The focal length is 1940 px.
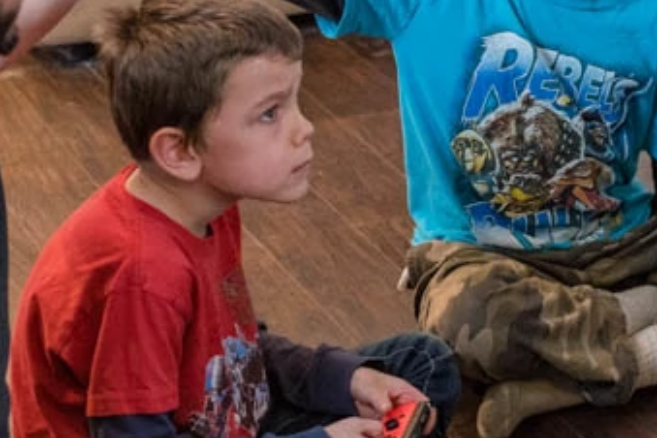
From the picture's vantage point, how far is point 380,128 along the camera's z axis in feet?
9.52

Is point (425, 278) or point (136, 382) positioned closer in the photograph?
point (136, 382)

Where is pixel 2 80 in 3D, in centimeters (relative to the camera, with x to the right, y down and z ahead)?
(-52, -22, 310)

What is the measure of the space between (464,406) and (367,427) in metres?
0.37

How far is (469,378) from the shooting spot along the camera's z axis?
7.29ft

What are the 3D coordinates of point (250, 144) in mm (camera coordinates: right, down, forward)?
(-72, -69, 1803)

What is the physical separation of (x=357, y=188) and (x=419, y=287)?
0.48m

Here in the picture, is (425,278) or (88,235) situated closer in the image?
(88,235)

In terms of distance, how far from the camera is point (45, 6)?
65.1 inches

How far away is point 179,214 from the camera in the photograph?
1.82 m

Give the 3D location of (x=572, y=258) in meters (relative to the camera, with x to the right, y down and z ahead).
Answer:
(0.28, 0.04, 2.25)

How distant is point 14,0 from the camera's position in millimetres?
1311

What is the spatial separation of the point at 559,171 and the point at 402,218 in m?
0.47

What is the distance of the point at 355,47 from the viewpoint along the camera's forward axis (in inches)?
127

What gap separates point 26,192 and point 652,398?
3.13 feet

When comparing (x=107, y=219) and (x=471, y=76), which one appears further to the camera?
(x=471, y=76)

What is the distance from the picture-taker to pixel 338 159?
9.18 ft

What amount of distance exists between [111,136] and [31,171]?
0.52ft

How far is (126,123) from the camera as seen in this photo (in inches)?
71.6

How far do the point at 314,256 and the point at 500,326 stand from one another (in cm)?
44

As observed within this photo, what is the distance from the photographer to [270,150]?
181 centimetres
